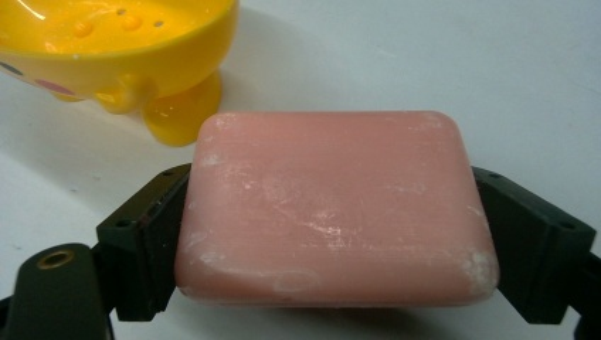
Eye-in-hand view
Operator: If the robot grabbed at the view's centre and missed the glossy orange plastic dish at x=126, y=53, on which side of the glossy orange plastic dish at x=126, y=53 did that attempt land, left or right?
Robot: Right
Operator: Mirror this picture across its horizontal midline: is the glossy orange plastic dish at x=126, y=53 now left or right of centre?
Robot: Left
